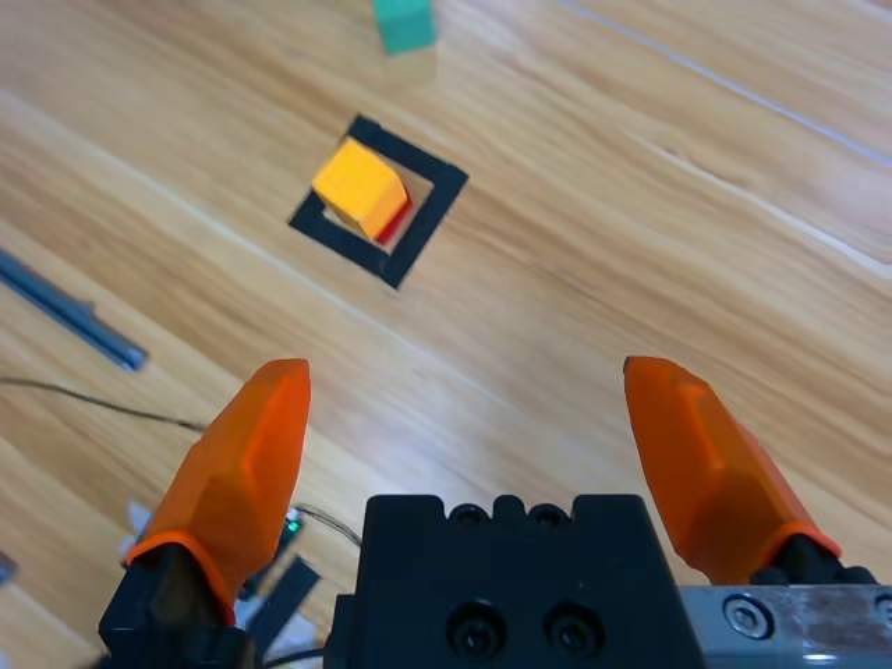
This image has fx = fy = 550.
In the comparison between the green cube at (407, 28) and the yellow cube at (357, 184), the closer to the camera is the yellow cube.
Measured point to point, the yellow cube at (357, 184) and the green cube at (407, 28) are 15 cm apart.
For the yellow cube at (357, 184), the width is 5 cm.
